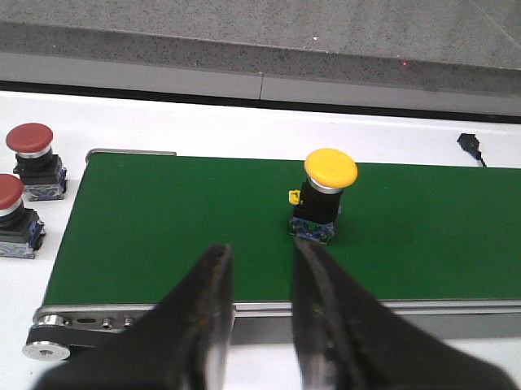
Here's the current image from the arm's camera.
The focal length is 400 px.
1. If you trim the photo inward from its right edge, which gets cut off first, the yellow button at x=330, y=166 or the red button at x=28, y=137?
The yellow button.
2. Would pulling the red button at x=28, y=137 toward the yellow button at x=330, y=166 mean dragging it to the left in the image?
No.
